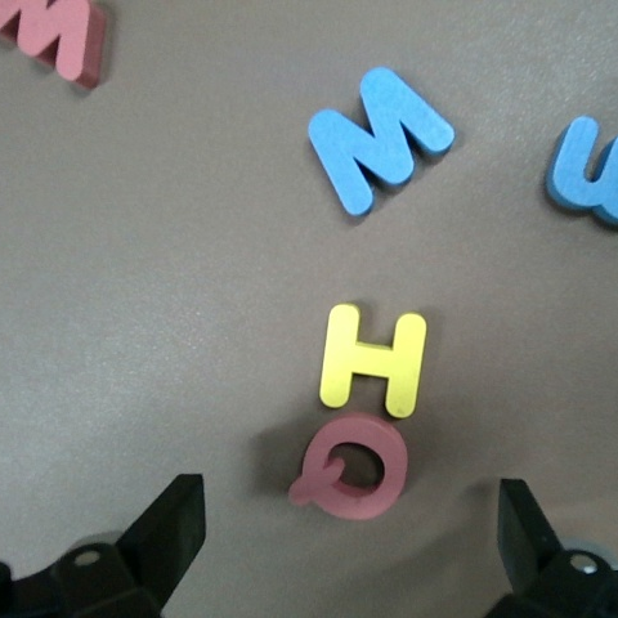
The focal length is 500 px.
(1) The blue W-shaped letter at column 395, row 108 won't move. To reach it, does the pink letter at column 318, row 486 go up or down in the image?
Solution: Up
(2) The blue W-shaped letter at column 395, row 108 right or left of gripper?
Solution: Right
